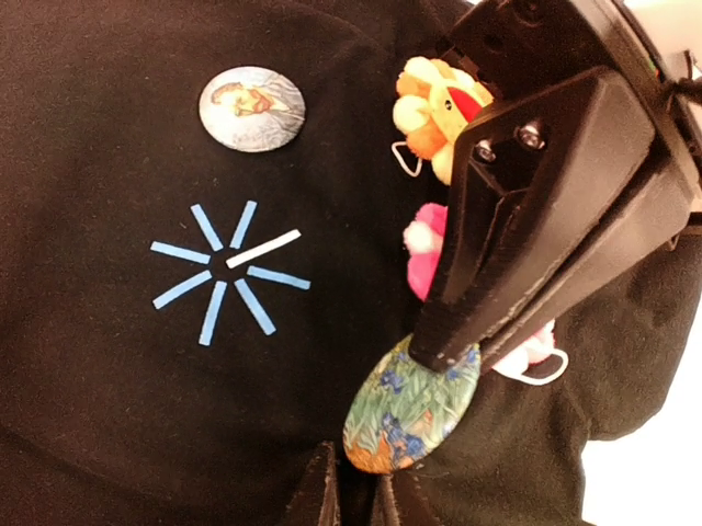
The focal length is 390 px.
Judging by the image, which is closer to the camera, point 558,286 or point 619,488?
point 558,286

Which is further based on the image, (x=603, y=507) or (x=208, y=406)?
(x=603, y=507)

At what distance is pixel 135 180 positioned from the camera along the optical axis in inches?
4.83

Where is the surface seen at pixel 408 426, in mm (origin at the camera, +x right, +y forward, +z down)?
(13, 84, 38)

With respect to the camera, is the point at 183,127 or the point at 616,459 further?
the point at 616,459

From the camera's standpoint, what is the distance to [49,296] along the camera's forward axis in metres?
0.102

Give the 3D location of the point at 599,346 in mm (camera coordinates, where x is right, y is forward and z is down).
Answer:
(133, 176, 45)

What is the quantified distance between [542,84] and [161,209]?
12.4 cm

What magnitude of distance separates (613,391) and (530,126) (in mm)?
165

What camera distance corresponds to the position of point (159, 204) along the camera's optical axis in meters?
0.123

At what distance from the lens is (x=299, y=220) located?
13.9 centimetres

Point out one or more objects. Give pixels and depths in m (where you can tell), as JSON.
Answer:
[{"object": "orange flower", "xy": [430, 105]}, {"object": "light-blue star", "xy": [228, 269], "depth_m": 0.126}, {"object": "pink flower", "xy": [425, 263]}, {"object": "round portrait badge", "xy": [252, 106], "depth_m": 0.146}, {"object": "brooch", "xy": [396, 419], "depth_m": 0.089}]

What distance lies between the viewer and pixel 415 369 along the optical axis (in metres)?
0.093

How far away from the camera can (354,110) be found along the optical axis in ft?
0.527

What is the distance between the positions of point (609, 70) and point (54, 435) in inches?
7.04

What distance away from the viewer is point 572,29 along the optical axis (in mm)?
62

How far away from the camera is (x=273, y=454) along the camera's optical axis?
11.1 cm

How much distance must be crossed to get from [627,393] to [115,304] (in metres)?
0.244
